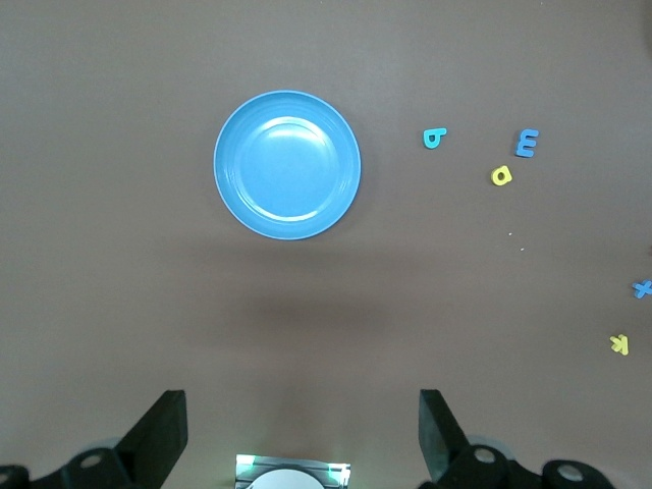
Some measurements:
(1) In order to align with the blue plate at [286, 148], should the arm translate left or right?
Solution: left
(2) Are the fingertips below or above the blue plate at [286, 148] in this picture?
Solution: below
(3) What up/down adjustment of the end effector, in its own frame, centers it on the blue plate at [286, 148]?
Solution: up: 6.5 in
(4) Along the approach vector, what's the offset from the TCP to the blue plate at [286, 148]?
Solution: approximately 15.4 in
